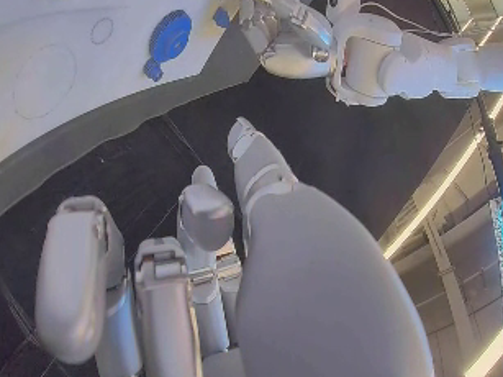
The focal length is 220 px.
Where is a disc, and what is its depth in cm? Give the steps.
Position in the image: (171, 36)
Edge pixels: (154, 61), (186, 13)
Span in the image = √((186 − 154)² + (61 − 13)²) = 58 px
True span ≈ 6.0 cm
Distance = focal length × true span ÷ span in the image = 220 × 6.0 ÷ 58 = 22.8 cm
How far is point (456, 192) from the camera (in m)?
2.43
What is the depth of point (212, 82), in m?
0.51
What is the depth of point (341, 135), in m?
1.13
